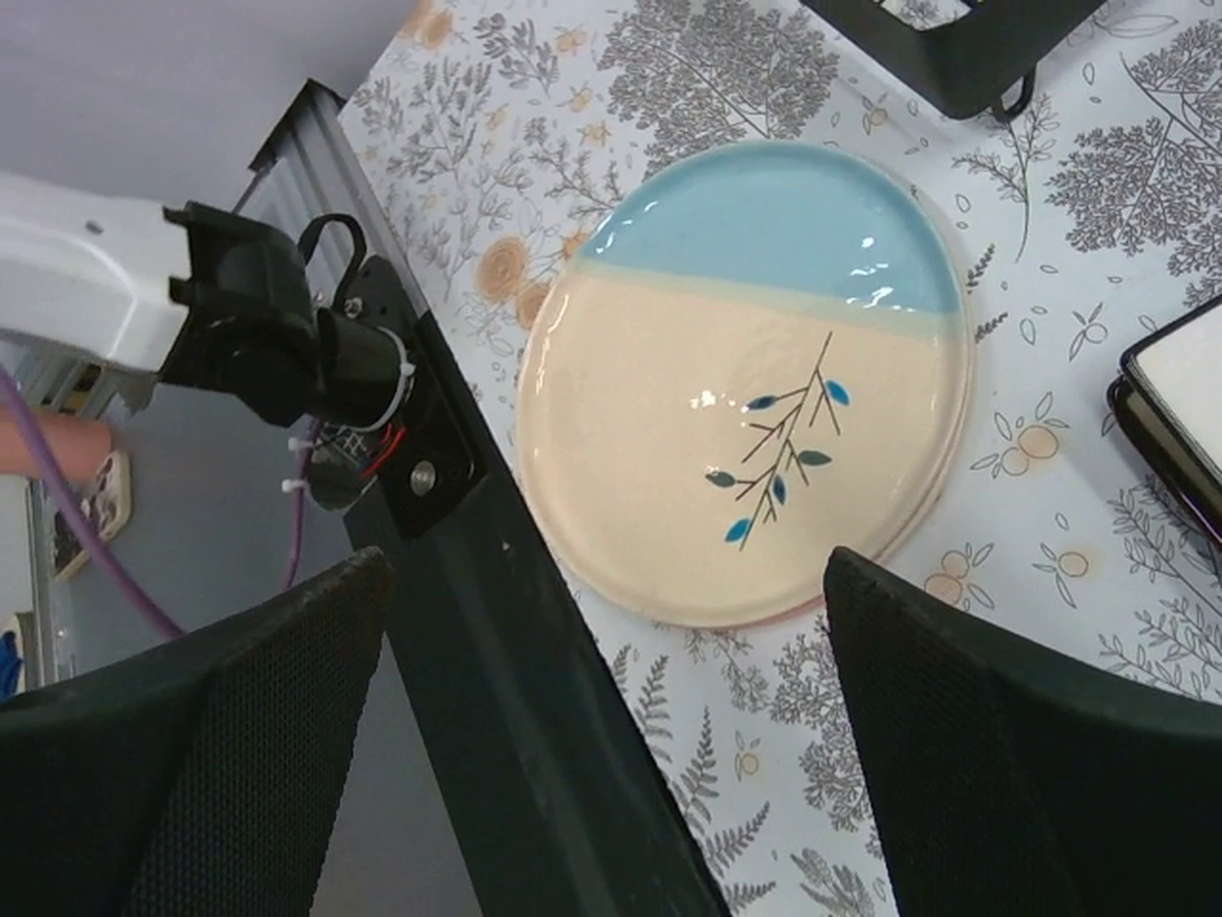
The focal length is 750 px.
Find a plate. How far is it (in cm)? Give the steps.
Pixel: (745, 381)
Opposite edges: (584, 578), (909, 195)
Span in the image = √((909 - 584)² + (578 - 195)²) = 502 px
Real span ≈ 20.3 cm
Distance = focal length · real span / span in the image = 750 · 20.3 / 502 = 30.3 cm
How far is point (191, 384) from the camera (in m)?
0.351
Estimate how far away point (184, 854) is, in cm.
7.8
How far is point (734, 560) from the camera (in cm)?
29.8
